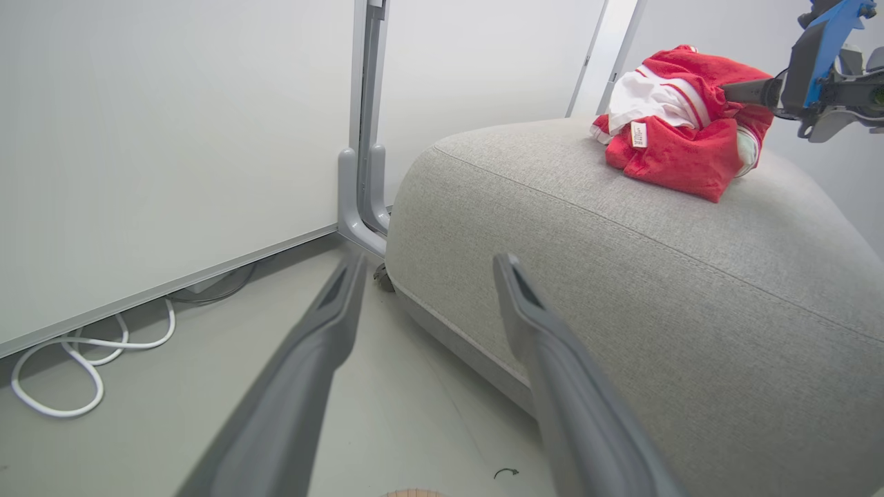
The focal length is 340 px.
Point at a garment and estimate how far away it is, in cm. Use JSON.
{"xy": [701, 132], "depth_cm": 35.8}
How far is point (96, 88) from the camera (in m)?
0.348
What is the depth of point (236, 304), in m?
0.590
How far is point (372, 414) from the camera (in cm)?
46.5
